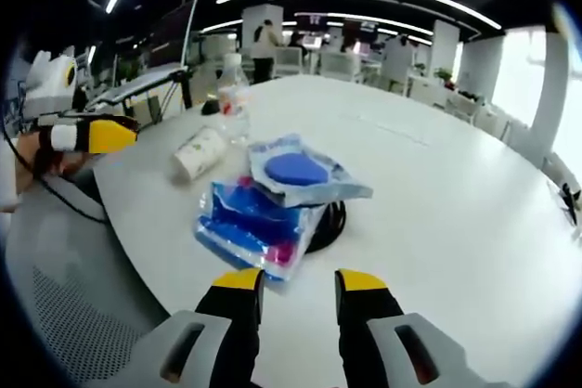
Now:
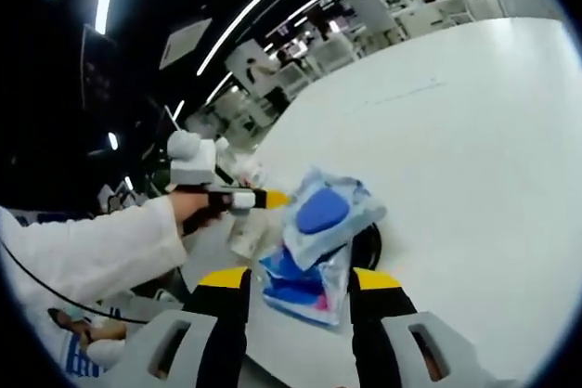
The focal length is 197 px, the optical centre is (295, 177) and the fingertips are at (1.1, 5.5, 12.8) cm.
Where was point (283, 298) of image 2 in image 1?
[225, 235]
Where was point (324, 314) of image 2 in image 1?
[275, 267]
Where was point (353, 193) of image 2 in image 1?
[331, 170]
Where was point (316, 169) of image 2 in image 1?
[296, 135]
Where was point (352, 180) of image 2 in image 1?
[331, 161]
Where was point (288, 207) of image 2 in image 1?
[254, 152]
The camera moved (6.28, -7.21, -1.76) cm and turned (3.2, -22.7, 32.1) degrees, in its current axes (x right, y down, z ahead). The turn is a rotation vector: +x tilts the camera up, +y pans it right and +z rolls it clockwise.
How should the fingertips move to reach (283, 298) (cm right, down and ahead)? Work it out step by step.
In image 1: (225, 235)
Lens distortion: large, but it has little effect on this depth
With the camera's turn undone = (225, 235) rotated by (-3.2, 22.7, -32.1) degrees = (345, 252)
Parallax in x = 345 - 283 = 62 px
Pixels from centre = 345 - 295 = 50 px
Depth = (focal length * move right - pixels from centre * move ahead) / parallax = (197 * 6.28 - 50 * (-1.76)) / 62 = (1237.16 - (-88)) / 62 = 1325.16 / 62 = 21.4 cm
Right of the camera ~ -1.6 cm
Down from the camera ~ 15.3 cm
From the fingertips = (right, down, depth) - fingertips = (-1.6, 15.3, 21.4) - (1.1, 5.5, 12.8) = (-2.7, 9.8, 8.6) cm
If I closed now, would that point be between the fingertips? no
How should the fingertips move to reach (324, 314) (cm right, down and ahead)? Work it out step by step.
In image 1: (275, 267)
Lens distortion: large, but it has little effect on this depth
With the camera's turn undone = (275, 267) rotated by (-3.2, 22.7, -32.1) degrees = (414, 263)
Parallax in x = 414 - 324 = 90 px
Pixels from centre = 414 - 295 = 119 px
Depth = (focal length * move right - pixels from centre * move ahead) / parallax = (197 * 6.28 - 119 * (-1.76)) / 90 = (1237.16 - (-209.44)) / 90 = 1446.6 / 90 = 16.1 cm
Right of the camera ~ 2.9 cm
Down from the camera ~ 13.8 cm
From the fingertips = (right, down, depth) - fingertips = (2.9, 13.8, 16.1) - (1.1, 5.5, 12.8) = (1.8, 8.3, 3.3) cm
If I closed now, would that point be between the fingertips? no
